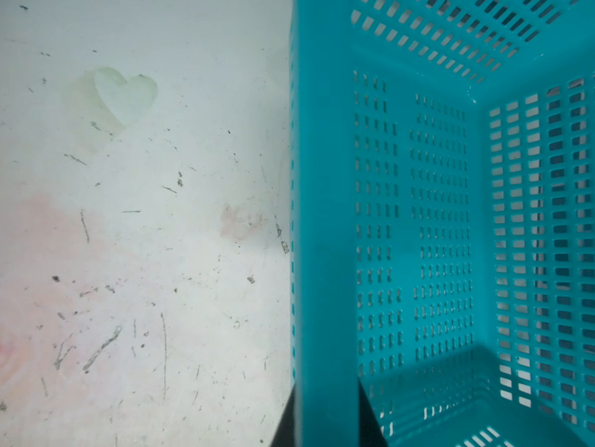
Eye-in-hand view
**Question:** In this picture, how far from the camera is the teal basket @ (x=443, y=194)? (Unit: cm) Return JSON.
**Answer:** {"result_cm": 18.5}

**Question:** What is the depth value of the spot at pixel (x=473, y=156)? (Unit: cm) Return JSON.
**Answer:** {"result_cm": 20.0}

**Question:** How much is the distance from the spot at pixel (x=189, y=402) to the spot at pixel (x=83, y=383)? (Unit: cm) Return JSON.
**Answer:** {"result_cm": 6.2}

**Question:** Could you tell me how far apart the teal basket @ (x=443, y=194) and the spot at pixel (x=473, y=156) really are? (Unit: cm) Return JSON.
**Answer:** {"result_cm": 5.0}

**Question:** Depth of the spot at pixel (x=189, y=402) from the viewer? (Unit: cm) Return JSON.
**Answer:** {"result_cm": 17.2}

